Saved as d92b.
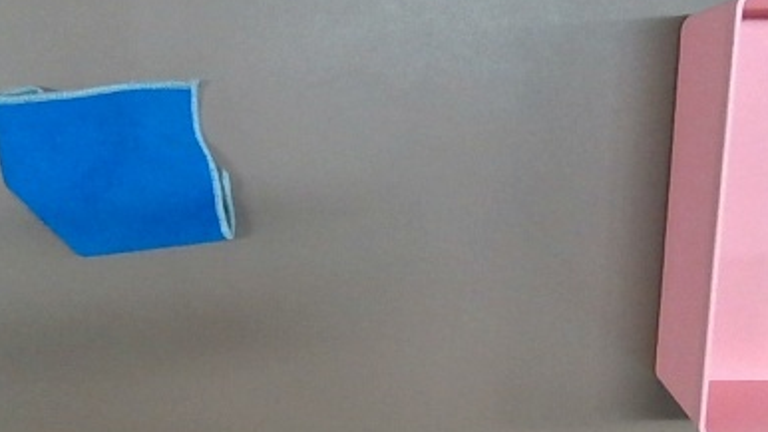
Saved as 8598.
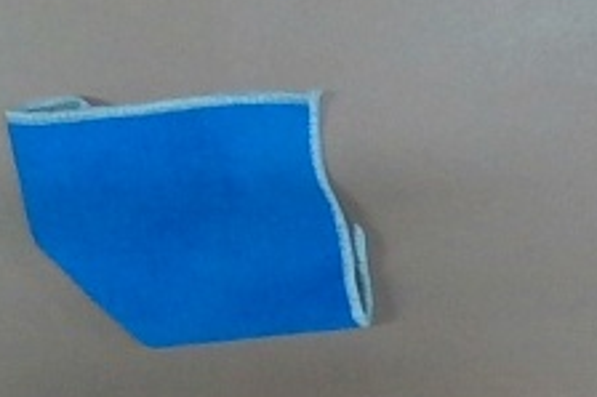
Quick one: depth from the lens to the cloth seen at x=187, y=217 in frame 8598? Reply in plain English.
Around 55.8 centimeters.

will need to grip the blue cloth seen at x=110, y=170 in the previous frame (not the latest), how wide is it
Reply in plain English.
roughly 16.8 centimeters

